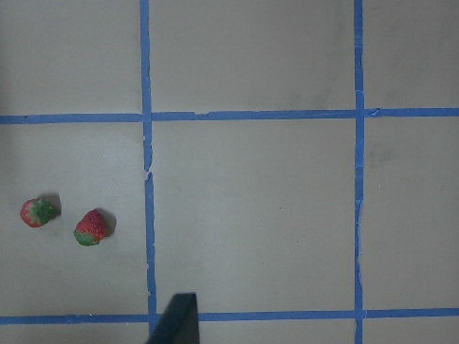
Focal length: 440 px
Only counting the approach direction, the small red green-capped strawberry near x=38, y=210 is forward of the fingertip plane by 31.7 cm.
For alignment with the small red green-capped strawberry near x=38, y=210, the direction of travel is left.
